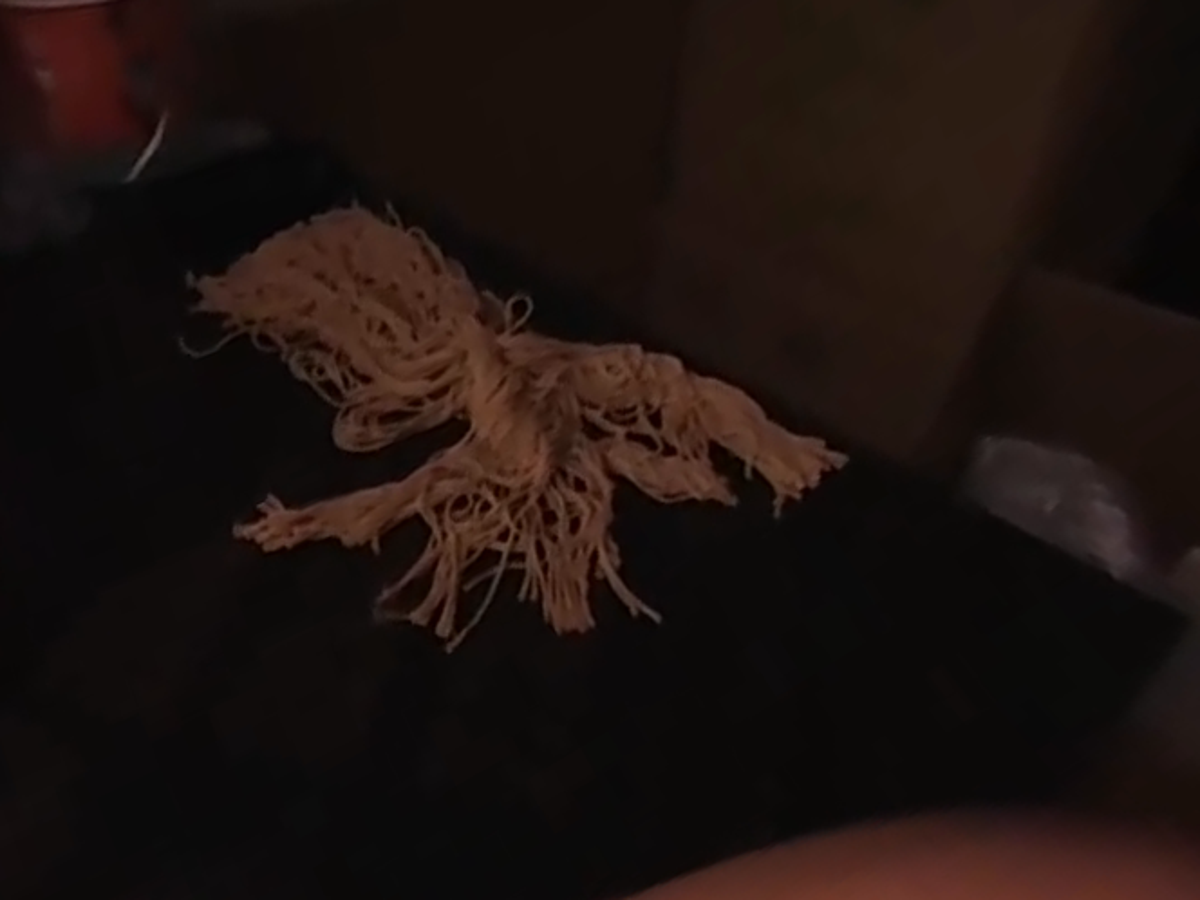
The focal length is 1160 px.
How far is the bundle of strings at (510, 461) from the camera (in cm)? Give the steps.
Edge pixels: (255, 252), (778, 512)
Actual span: about 30.5 cm
Span in the image = sqrt((778 - 255)^2 + (512 - 252)^2) = 584 px
Depth = focal length * actual span / span in the image = 1160 * 30.5 / 584 = 60.6 cm
